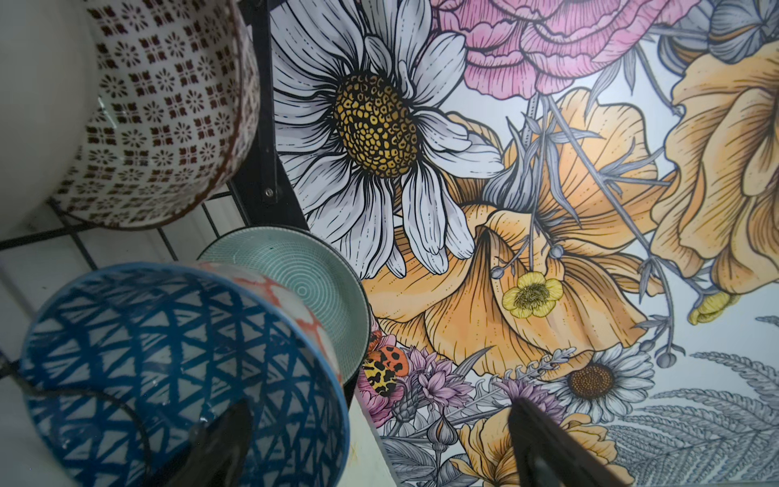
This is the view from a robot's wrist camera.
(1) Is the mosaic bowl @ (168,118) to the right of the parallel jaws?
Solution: no
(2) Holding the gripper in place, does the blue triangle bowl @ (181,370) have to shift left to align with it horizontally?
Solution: no
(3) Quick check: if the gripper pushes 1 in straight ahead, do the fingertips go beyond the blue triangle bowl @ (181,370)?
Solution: no
